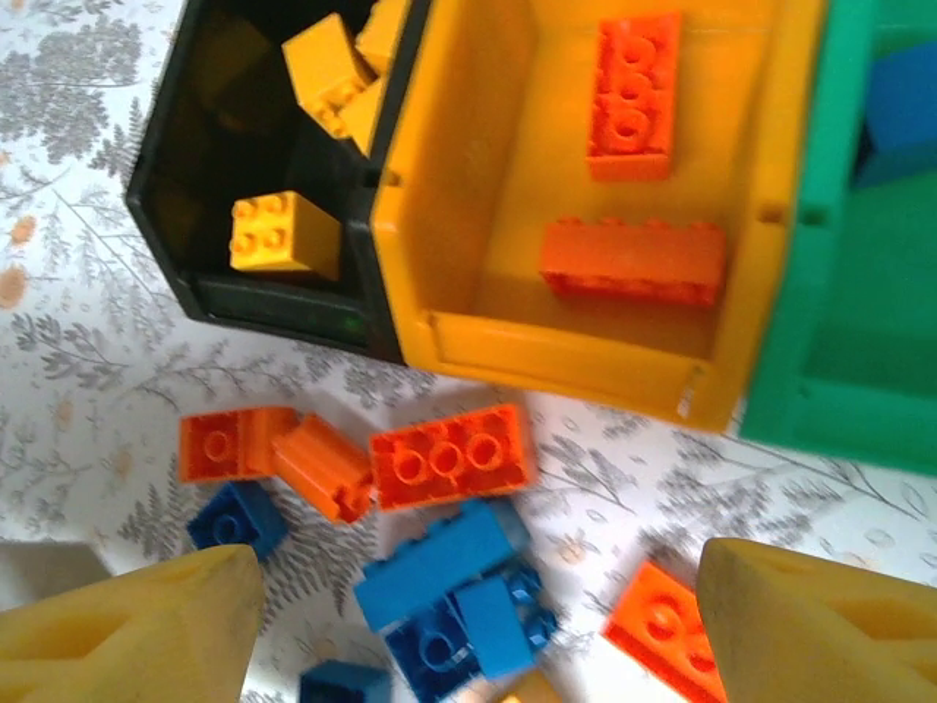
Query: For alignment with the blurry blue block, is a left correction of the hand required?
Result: No
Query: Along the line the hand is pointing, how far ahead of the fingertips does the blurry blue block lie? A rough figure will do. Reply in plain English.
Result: Something like 13 centimetres.
